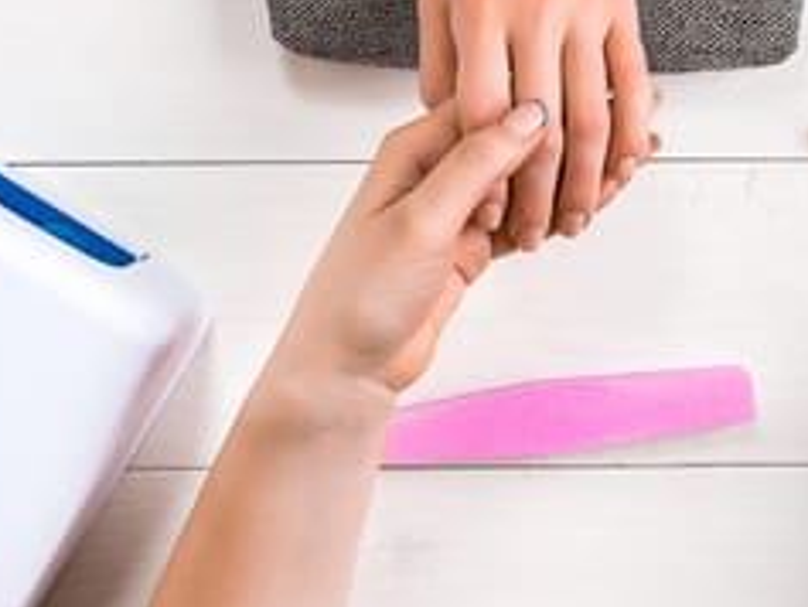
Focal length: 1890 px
A gripper closing on the pink nail file at (567,414) needs an opening of about 0.030 m.
